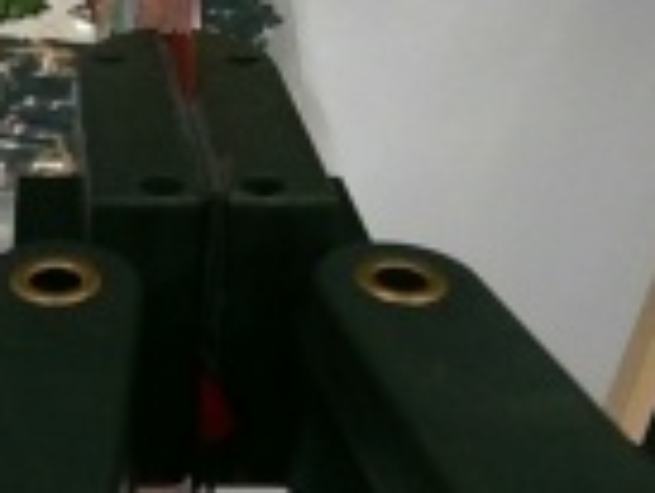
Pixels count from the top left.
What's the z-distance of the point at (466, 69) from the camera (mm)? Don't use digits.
Four hundred thirteen millimetres.
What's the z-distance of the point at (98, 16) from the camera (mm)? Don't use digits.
Three hundred fifty-seven millimetres.
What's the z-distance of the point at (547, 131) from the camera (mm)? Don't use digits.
Four hundred three millimetres.
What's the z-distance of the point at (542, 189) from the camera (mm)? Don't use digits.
Three hundred eighty-six millimetres.
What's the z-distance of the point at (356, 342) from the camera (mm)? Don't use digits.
Seventy-four millimetres.
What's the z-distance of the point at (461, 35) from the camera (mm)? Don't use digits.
Four hundred twenty-three millimetres.
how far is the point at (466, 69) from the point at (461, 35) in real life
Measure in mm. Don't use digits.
Eighteen millimetres.
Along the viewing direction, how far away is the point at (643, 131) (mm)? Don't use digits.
Four hundred eleven millimetres.
